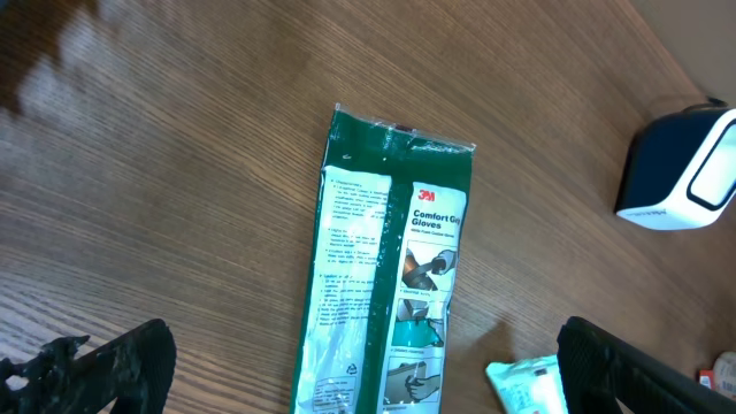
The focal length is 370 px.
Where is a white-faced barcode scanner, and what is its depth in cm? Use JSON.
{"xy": [679, 183], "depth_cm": 35.5}
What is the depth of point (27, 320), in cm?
21.5
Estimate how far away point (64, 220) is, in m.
0.22
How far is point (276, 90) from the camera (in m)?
0.27
